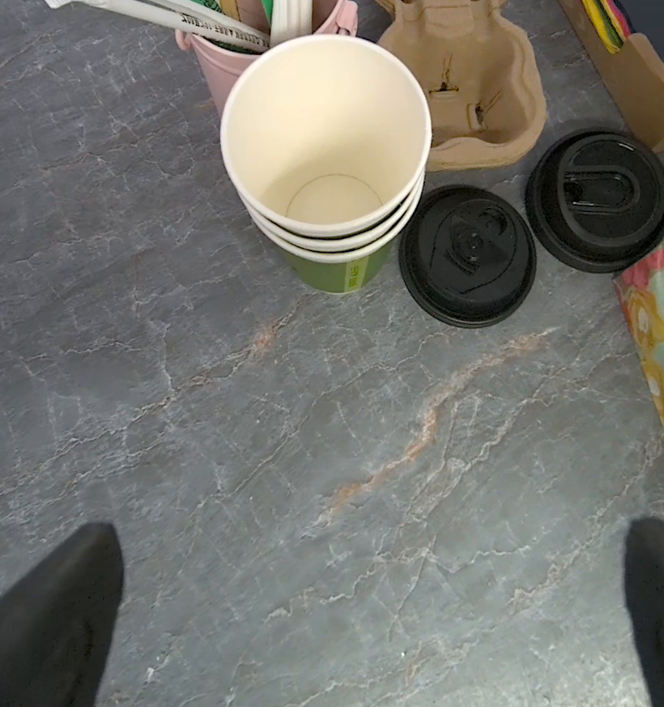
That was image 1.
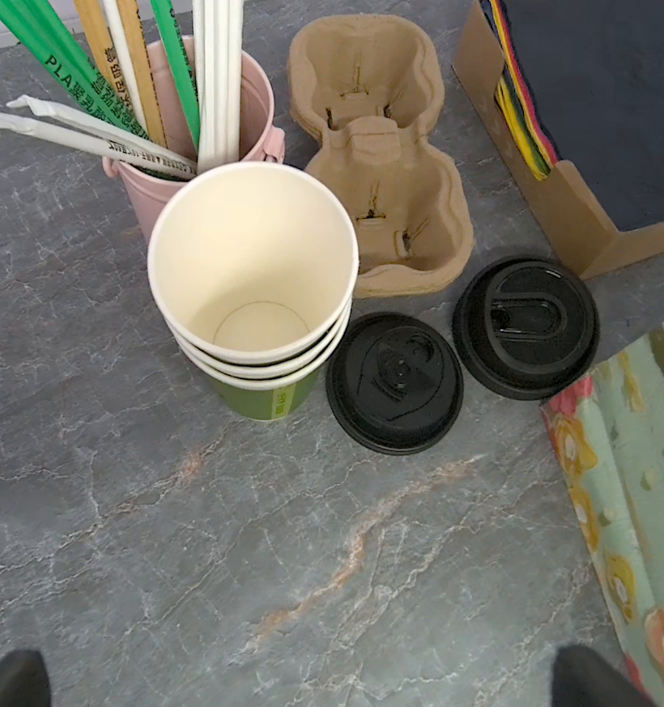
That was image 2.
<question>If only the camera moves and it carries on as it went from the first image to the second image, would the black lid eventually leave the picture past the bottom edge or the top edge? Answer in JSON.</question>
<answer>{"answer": "the bottom edge"}</answer>
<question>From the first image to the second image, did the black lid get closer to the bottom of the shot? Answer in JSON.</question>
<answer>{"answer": "yes"}</answer>
